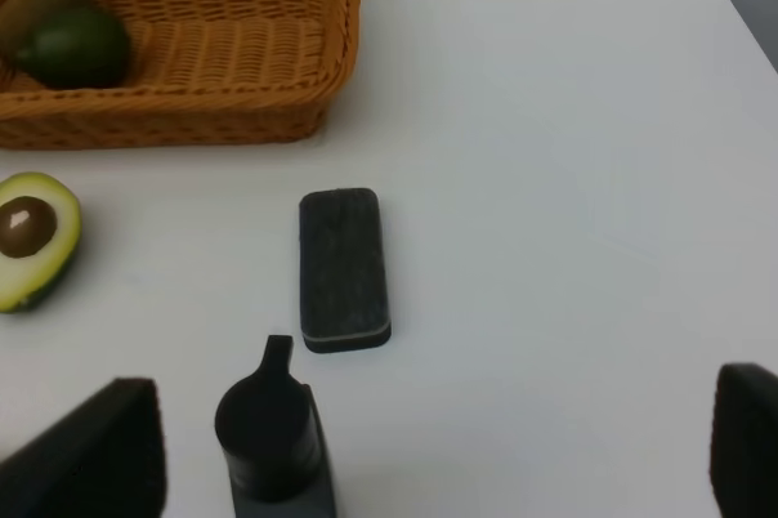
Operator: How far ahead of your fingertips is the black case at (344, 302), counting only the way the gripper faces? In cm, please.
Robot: About 28.1 centimeters along the axis.
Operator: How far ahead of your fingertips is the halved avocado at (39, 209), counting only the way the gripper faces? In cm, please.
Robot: About 31.5 centimeters along the axis.
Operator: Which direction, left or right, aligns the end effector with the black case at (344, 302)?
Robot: Pretty sure it's left.
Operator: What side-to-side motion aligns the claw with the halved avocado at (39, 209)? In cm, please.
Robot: For the halved avocado at (39, 209): 21.4 centimeters left.
